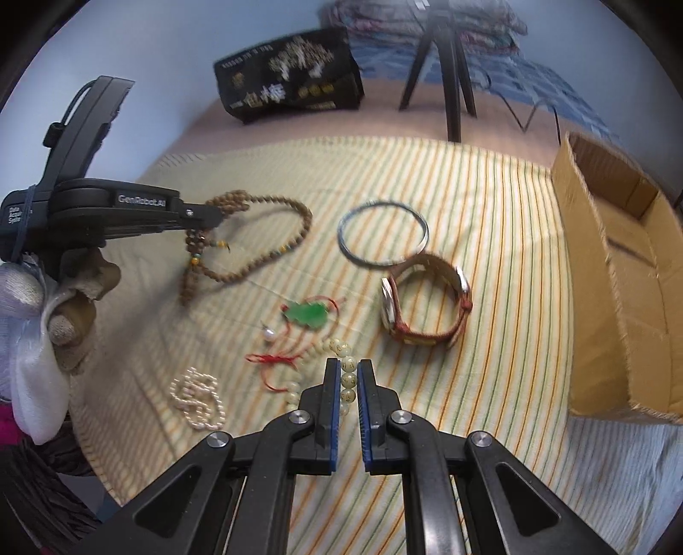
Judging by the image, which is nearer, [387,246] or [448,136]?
[387,246]

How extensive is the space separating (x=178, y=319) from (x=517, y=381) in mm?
265

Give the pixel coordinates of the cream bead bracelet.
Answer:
(346, 376)

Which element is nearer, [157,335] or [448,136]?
[157,335]

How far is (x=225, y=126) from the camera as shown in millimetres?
386

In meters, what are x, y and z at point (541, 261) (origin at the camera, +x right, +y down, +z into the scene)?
(0.156, -0.028, 0.163)

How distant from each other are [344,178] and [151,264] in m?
0.233

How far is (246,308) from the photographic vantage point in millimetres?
190

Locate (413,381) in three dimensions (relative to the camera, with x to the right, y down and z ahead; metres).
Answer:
(0.042, 0.051, 0.148)

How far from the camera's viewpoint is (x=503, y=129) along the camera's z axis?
0.261m

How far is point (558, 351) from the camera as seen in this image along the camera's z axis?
133 mm

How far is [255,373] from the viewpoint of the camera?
16.6 centimetres

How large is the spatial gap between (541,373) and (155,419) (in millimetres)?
293

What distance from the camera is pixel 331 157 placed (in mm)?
260

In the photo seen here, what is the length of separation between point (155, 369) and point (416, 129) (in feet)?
1.281

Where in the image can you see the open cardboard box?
[619, 265]

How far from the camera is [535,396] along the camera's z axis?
4.94 inches

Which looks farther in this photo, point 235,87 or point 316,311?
point 235,87

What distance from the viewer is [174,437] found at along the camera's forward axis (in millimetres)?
152
